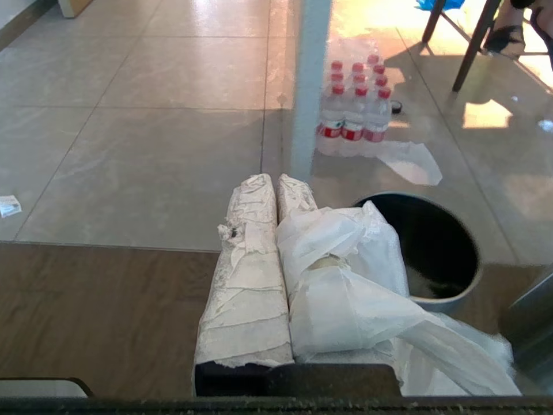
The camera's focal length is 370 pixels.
- depth reading for the bin at (424, 247): 663 mm.
